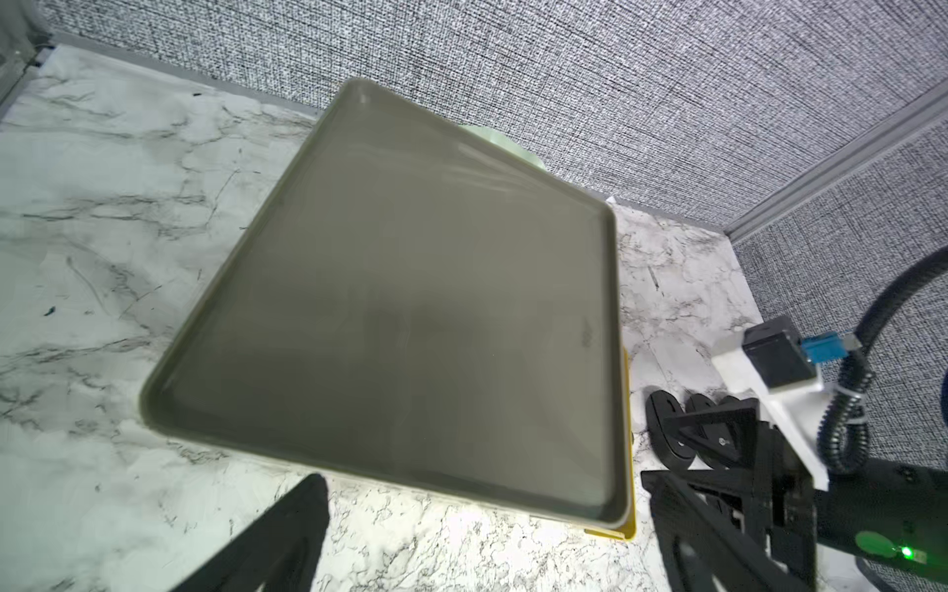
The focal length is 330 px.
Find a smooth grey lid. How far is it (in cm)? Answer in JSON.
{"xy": [396, 342], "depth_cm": 15.3}
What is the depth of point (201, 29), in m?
0.378
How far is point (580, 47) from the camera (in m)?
0.448
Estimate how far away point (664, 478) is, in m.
0.084
